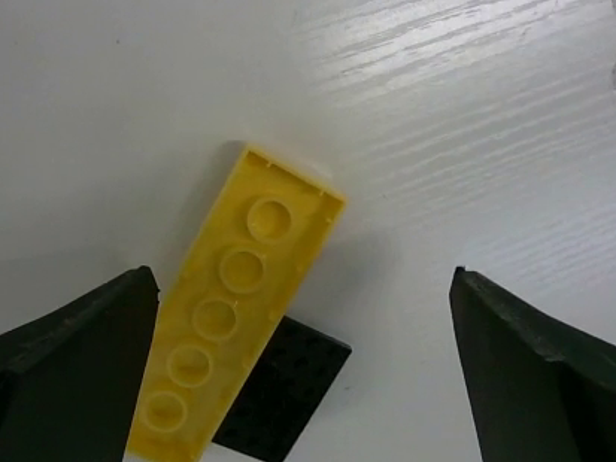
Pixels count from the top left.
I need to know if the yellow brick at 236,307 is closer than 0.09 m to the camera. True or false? False
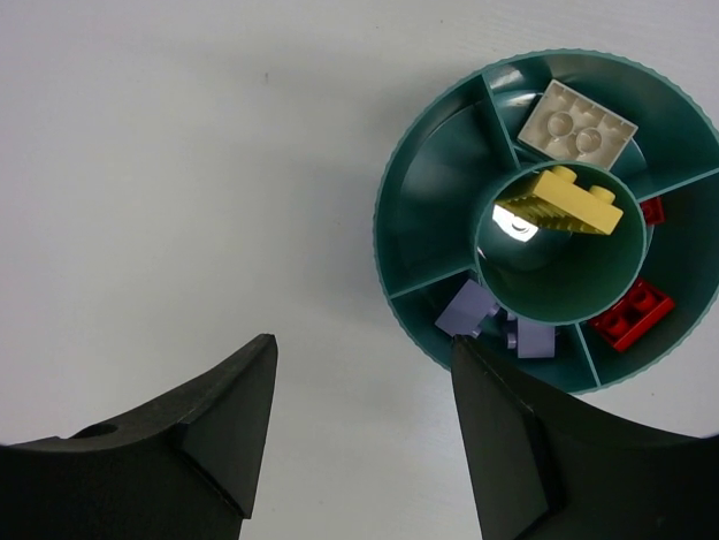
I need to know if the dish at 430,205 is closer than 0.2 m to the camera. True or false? False
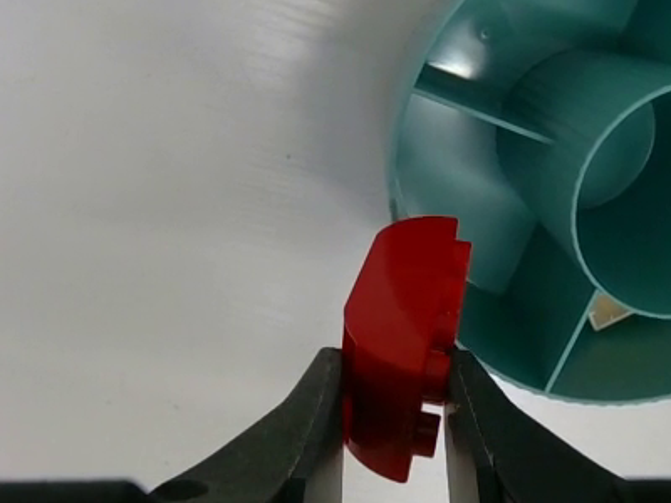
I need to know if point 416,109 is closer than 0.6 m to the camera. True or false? True
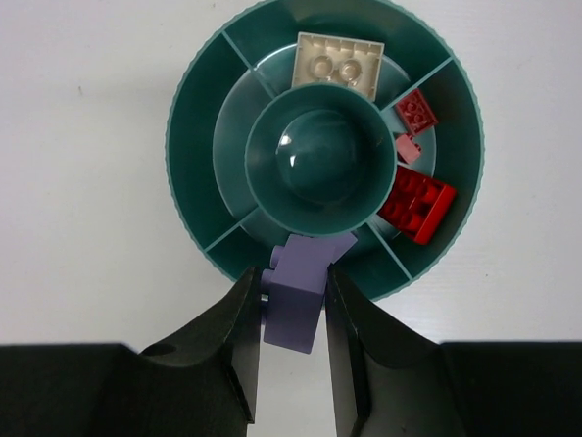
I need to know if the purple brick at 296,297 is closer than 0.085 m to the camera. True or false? False
